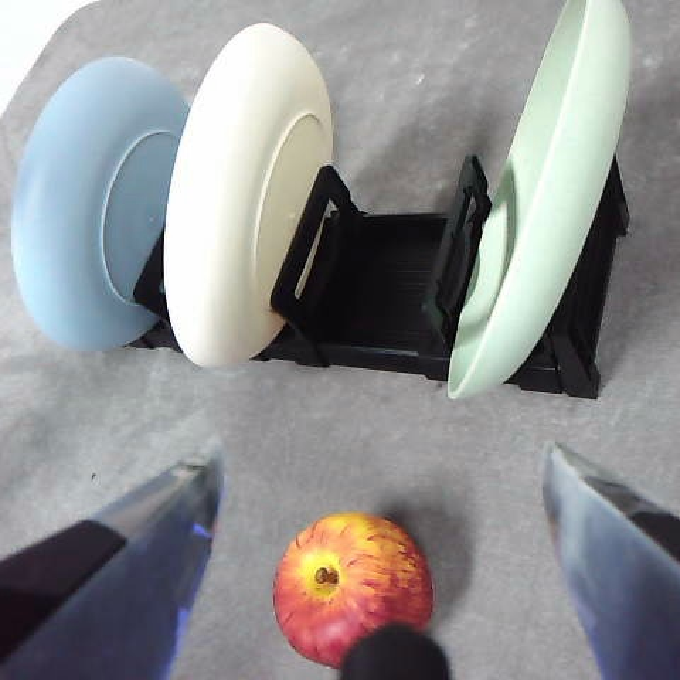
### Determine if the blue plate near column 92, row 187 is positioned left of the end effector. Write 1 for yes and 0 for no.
1

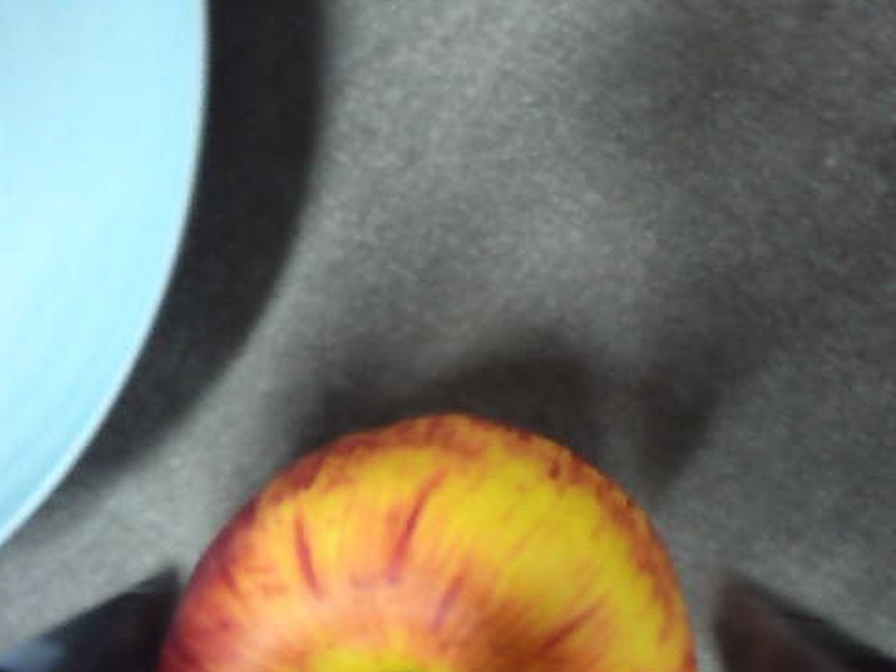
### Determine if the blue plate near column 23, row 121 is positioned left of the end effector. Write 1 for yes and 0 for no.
1

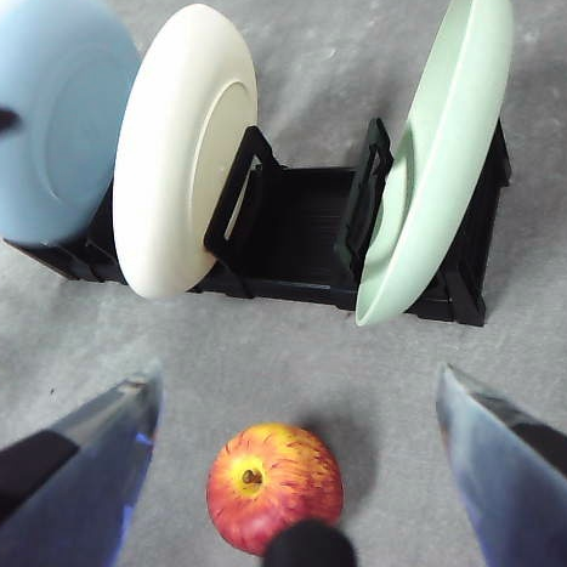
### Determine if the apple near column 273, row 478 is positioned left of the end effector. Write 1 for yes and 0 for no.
1

